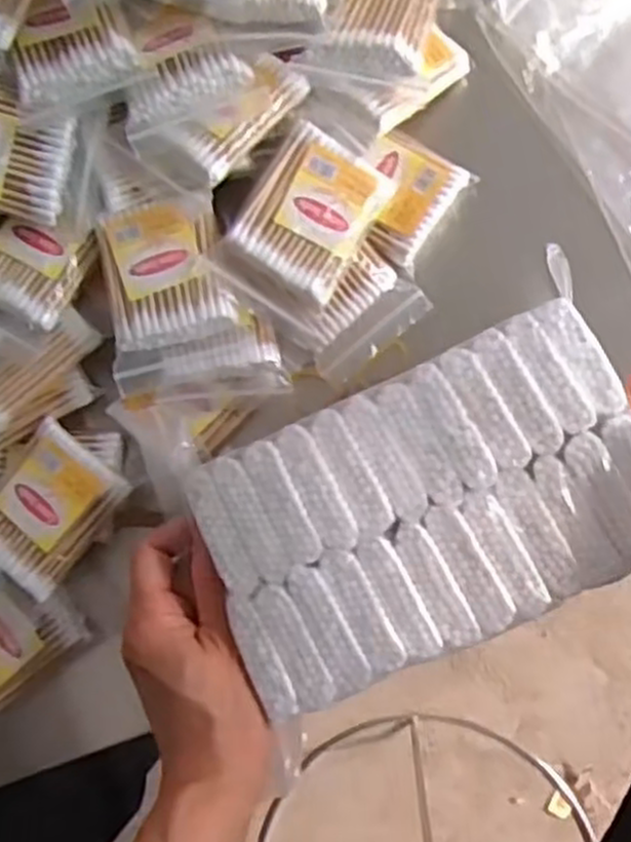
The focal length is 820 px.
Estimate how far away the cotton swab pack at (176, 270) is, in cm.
39.8
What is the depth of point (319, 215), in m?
0.39
